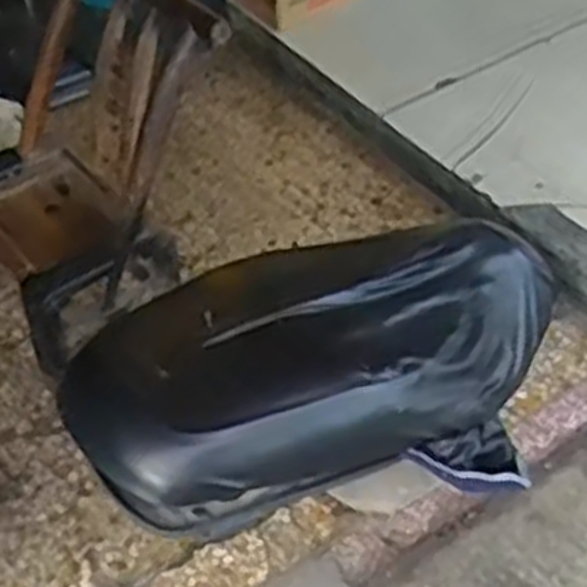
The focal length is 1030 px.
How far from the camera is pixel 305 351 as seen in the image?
1202 millimetres

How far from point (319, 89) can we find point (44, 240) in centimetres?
81.0

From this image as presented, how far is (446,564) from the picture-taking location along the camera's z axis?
1.50 metres

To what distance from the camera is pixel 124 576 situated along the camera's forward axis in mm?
1449

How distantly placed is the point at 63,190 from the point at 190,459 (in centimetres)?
75.4

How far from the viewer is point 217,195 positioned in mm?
2040

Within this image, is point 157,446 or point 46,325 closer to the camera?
point 157,446

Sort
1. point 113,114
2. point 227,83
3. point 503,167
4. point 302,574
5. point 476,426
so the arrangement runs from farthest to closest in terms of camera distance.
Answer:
point 227,83 > point 503,167 > point 113,114 > point 302,574 > point 476,426

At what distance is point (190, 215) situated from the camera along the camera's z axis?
197.8 centimetres

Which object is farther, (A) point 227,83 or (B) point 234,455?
(A) point 227,83

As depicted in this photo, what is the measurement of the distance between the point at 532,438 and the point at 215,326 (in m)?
0.66

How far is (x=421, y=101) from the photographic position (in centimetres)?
204.3

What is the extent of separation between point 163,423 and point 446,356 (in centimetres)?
37.9

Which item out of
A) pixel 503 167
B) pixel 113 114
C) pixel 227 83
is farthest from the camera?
pixel 227 83

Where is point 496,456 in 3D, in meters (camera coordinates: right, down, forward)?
(0.256, 0.206, 1.310)

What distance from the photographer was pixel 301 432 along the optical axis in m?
1.17

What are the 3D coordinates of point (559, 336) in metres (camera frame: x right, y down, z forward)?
(0.453, 0.074, 1.765)

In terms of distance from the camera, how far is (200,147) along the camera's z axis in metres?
2.15

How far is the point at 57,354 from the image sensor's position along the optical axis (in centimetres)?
157.9

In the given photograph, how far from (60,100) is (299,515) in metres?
0.99

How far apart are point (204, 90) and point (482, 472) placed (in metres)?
1.33

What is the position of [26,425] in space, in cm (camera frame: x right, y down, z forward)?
(-42.4, 20.9, 163.8)

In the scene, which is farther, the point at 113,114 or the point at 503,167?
the point at 503,167
